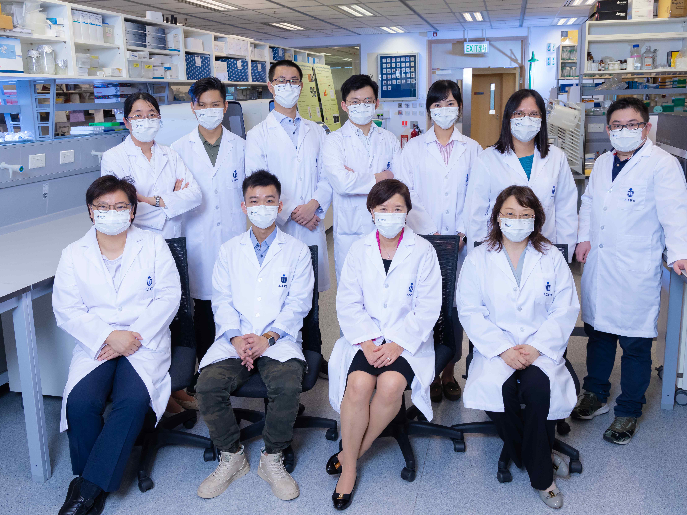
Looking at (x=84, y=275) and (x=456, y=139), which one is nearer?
(x=84, y=275)

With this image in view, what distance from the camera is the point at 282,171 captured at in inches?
103

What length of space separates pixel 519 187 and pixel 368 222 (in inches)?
30.5

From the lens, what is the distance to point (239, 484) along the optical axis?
2.01 m

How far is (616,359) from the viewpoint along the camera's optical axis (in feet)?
9.65

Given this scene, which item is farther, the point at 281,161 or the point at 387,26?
the point at 387,26

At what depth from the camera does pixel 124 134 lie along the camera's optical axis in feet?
13.1

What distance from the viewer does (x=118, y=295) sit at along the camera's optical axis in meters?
2.00

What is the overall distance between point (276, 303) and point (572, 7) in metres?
8.76

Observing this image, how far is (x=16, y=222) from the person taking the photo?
9.92 feet

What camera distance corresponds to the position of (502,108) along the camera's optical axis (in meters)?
11.5

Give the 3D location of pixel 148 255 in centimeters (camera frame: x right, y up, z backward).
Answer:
(-70, 1, -206)

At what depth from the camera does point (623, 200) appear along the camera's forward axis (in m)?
2.12

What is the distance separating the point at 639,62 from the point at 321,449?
13.7 ft

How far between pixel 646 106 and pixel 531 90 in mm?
427

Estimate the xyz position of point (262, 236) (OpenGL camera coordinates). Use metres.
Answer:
(-0.31, 0.08, -2.21)

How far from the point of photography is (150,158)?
249 cm

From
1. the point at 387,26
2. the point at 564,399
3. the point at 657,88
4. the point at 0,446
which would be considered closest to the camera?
the point at 564,399

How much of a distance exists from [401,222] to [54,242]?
1.54 m

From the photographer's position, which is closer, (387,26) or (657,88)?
(657,88)

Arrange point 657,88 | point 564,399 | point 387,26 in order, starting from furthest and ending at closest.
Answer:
point 387,26 → point 657,88 → point 564,399

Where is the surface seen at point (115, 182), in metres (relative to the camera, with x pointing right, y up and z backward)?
(-0.80, 0.26, -2.01)

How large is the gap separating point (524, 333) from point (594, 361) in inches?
23.1
